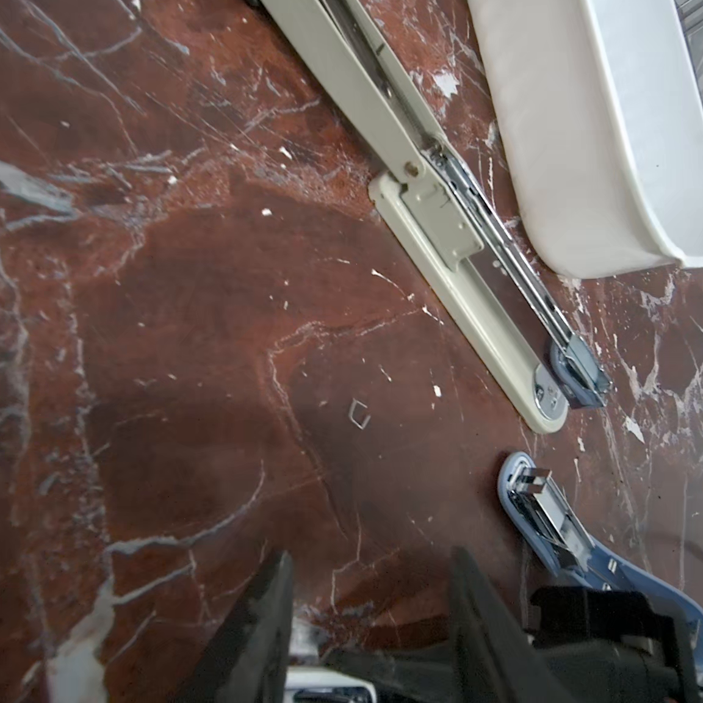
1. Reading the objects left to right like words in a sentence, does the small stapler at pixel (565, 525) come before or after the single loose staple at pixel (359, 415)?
after
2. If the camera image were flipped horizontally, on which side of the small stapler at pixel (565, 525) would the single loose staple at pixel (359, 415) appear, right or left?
right
